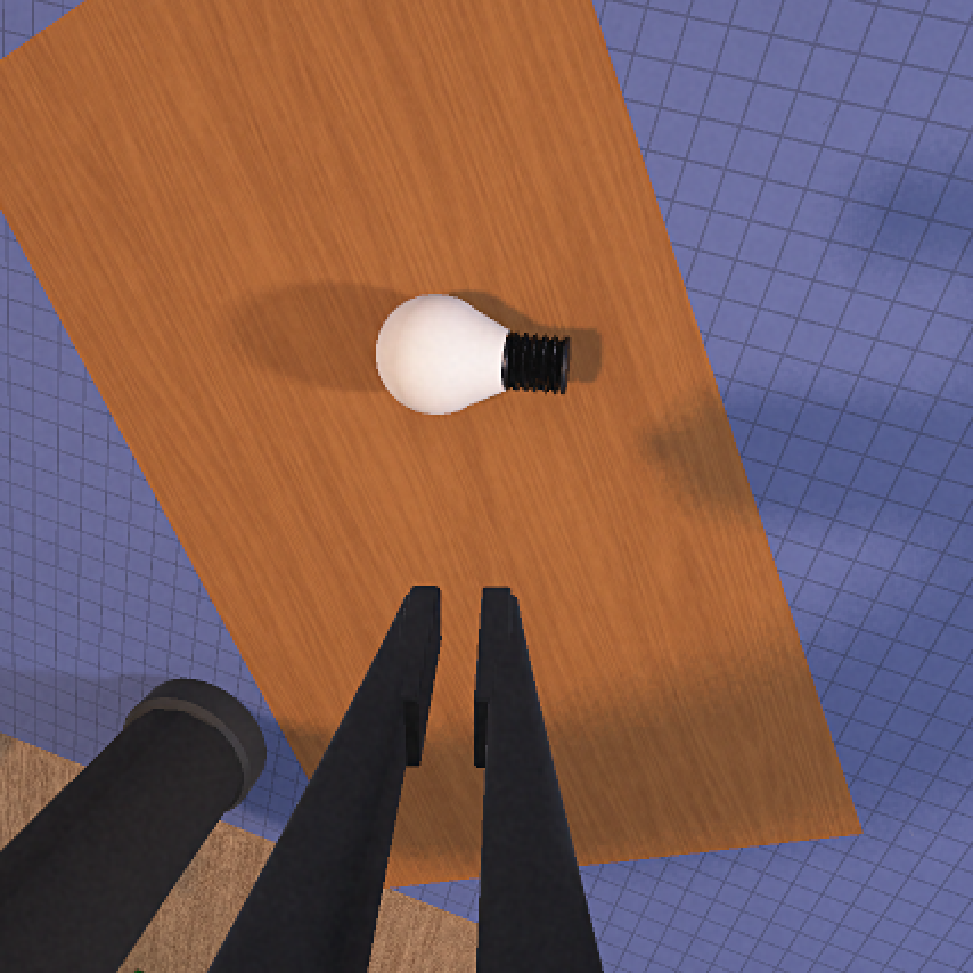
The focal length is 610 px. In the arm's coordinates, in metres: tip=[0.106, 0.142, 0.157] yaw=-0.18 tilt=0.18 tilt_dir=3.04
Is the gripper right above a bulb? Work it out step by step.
Bulb: pixel (463, 356)
Where the gripper would land: (543, 426)
Error right in the picture ≈ -0.028 m
Error up in the picture ≈ 0.042 m
Picture right, in the arm's axes = (cos(yaw), sin(yaw)) = (cos(-0.18), sin(-0.18)) = (0.984, -0.179)
Picture up, in the arm's axes = (-sin(yaw), cos(yaw)) = (0.179, 0.984)
Move = error right × picture right + error up × picture up = -0.028 × (0.984, -0.179) + 0.042 × (0.179, 0.984) = (-0.020, 0.046) m
Target = tip + move = (0.106, 0.142) + (-0.020, 0.046) = (0.086, 0.188) m
Length of the move = √((-0.020)² + 0.046²) = 0.050 m
Lined up (within 0.02 m)? 0.050 ≥ 0.02, so no
